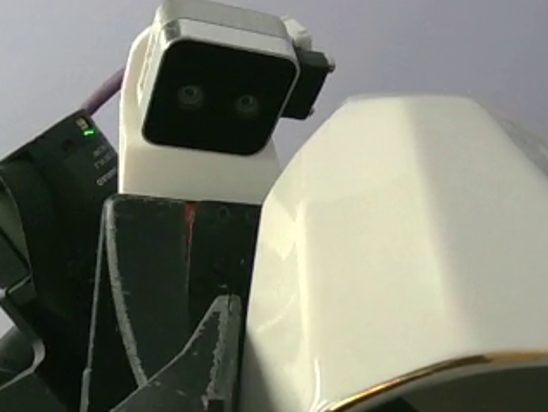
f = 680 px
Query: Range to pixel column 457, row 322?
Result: approx. 8.6 centimeters
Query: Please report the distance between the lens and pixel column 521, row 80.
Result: approx. 72.6 centimeters
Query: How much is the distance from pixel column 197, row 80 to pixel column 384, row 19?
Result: approx. 55.2 centimeters
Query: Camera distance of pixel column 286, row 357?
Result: approx. 9.8 centimeters
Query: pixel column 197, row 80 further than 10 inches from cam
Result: nope
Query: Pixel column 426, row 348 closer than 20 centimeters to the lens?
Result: yep
